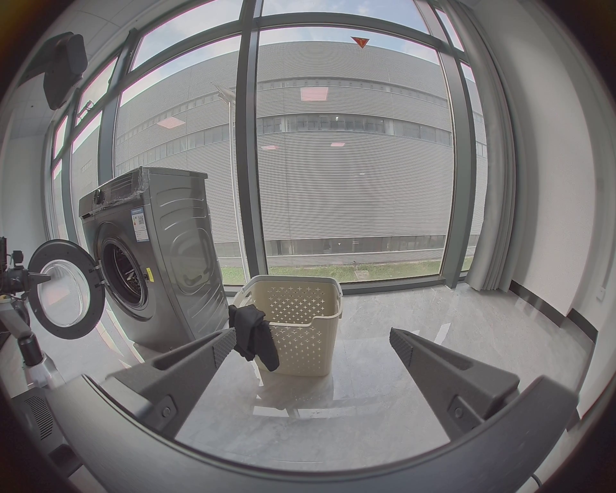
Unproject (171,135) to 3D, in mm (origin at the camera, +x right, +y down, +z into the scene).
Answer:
(-1015, -816, 859)

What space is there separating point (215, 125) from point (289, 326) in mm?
1243

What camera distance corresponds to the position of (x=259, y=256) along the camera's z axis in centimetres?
101.9

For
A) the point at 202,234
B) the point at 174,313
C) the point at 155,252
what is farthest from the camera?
the point at 202,234

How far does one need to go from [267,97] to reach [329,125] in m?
0.438

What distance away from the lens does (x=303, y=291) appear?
723mm

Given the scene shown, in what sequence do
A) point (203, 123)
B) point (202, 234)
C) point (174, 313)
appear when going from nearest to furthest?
point (174, 313) < point (202, 234) < point (203, 123)

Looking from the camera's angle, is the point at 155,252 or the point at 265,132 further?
the point at 265,132

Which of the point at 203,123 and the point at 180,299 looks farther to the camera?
the point at 203,123

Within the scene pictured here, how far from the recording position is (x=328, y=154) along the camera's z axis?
3.104 feet

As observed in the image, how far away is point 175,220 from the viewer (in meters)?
0.523

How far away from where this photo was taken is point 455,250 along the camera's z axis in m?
1.033

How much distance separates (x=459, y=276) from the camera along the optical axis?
1.039m

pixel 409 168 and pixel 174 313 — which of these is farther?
pixel 409 168

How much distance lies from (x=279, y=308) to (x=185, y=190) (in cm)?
67.3

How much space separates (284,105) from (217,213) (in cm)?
82.0

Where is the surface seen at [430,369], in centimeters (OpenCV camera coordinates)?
(5.7, 5.8, 5.6)

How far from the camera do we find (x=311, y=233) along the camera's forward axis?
1.103m

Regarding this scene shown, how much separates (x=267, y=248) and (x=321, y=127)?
871mm

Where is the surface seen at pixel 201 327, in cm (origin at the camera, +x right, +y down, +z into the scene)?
(-49.2, 36.8, 63.2)

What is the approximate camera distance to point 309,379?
0.571 meters

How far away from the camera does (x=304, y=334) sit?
497 millimetres

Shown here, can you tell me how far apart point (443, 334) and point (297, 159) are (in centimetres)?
132.2
